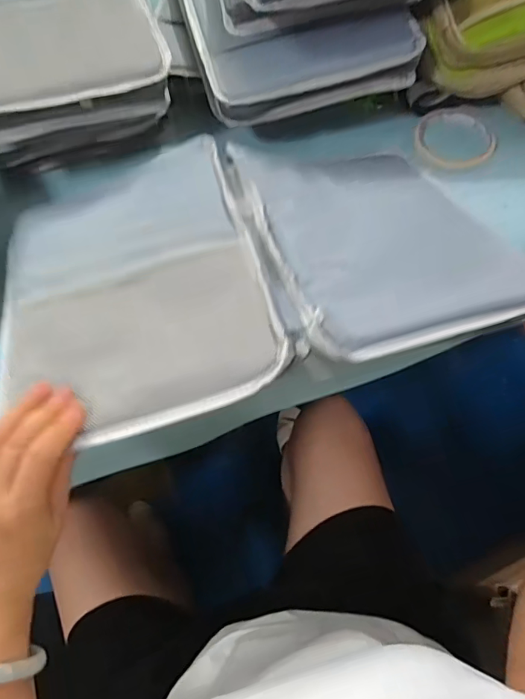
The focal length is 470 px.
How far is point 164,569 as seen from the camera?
0.96 metres

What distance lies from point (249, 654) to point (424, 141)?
0.57m

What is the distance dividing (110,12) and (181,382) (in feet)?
1.33

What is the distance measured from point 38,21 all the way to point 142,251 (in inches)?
11.08

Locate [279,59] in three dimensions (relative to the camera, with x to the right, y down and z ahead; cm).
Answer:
(1.7, -30.2, 52.2)

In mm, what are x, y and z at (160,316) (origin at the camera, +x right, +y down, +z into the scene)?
(-83, -25, 379)

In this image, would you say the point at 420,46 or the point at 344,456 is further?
the point at 344,456

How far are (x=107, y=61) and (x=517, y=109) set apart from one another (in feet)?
1.47

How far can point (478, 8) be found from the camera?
51.6cm

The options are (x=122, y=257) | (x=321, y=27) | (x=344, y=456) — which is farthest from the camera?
(x=344, y=456)

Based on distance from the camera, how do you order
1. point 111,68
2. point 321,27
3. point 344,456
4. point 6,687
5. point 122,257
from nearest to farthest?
point 6,687
point 122,257
point 111,68
point 321,27
point 344,456

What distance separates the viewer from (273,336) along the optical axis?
34.7 centimetres

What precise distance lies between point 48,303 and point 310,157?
0.32m

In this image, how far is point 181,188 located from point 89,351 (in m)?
0.19

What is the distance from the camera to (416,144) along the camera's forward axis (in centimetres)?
56.9

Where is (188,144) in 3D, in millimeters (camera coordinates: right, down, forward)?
(-74, -199, 476)

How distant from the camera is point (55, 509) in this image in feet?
1.06

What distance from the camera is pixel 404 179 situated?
0.54 meters

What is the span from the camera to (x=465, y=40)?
1.686 ft

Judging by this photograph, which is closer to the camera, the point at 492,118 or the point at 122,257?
the point at 122,257

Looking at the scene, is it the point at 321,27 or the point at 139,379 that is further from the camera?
the point at 321,27

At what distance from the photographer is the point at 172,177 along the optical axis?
1.526 feet

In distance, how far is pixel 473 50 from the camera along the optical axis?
20.37 inches
